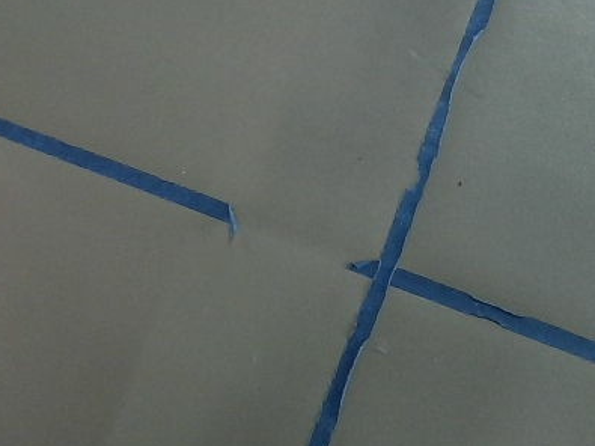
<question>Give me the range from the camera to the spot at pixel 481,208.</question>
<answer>35.9 centimetres</answer>
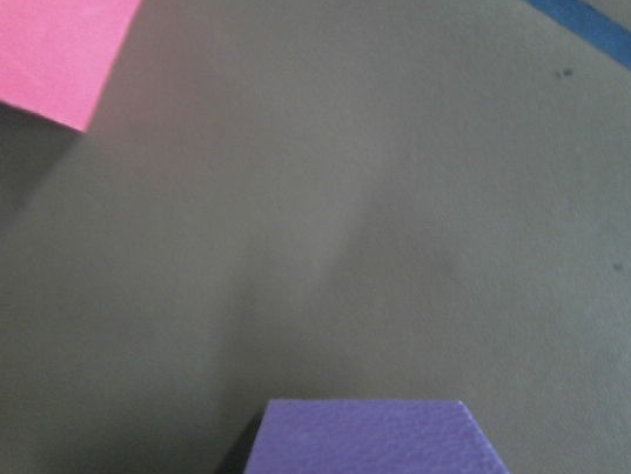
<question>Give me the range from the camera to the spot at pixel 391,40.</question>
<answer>18.2 centimetres</answer>
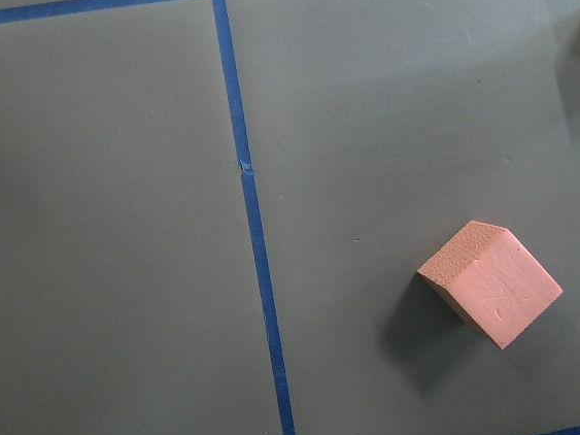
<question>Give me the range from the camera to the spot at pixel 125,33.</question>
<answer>34.7 centimetres</answer>
